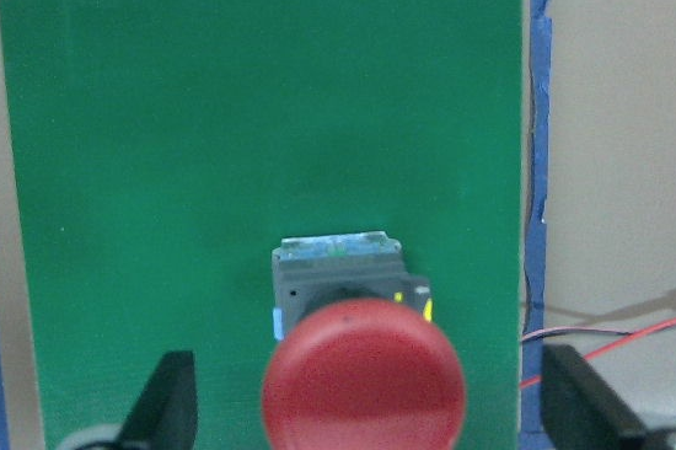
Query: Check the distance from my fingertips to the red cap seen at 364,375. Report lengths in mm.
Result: 15 millimeters
